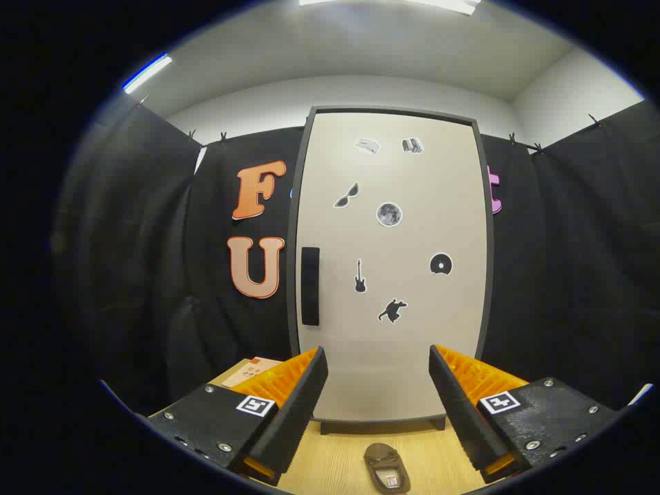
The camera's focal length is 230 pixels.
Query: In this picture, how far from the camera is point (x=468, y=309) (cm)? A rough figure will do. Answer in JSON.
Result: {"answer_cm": 33}
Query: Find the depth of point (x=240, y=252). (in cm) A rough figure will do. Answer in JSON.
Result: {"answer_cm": 99}
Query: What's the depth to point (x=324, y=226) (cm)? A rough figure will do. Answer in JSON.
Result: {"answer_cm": 39}
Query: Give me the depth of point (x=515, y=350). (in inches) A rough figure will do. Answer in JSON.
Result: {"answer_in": 28}
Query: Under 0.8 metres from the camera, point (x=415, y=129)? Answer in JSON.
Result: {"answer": true}
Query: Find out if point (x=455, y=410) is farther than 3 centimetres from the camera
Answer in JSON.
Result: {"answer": true}
